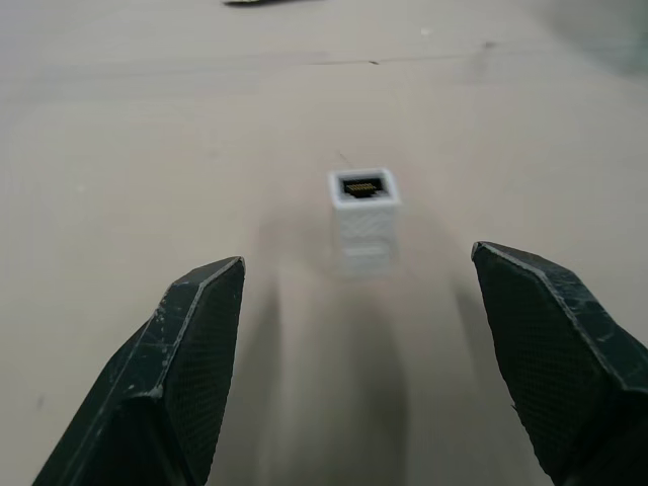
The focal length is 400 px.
Guess how far pixel 376,335 is from the lens.
4.5 inches
How far does pixel 485,244 lie from the point of view of this shot?
3.8 inches
Work out how far pixel 422,269 is from pixel 377,268.
0.6 inches
Give me the depth of pixel 226,385.
3.4 inches
In the actual world, pixel 226,385 is how far from pixel 485,244?
2.7 inches
Distance of pixel 625,400 from camera < 1 inch? (yes/no)
No
Please tell me the depth of pixel 422,269 as seen from the camera.
5.1 inches
What's the camera depth reading for pixel 425,269?
5.0 inches
